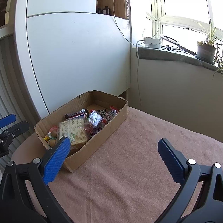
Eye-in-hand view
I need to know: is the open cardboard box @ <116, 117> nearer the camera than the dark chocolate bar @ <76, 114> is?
Yes
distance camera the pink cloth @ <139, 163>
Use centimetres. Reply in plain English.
The distance between the lens and the pink cloth @ <139, 163> is 22.9 centimetres.
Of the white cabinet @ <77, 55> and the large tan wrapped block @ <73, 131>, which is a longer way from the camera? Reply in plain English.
From the camera's viewpoint, the farther of the white cabinet @ <77, 55> and the large tan wrapped block @ <73, 131> is the white cabinet.
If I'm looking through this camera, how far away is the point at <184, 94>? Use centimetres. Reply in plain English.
Measured from the camera, the point at <184, 94> is 56.2 centimetres away.
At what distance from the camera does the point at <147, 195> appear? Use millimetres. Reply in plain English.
The distance from the camera to the point at <147, 195> is 164 millimetres.
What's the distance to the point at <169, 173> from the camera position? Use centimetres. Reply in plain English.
The estimated depth of the point at <169, 173> from the camera is 19.5 centimetres.
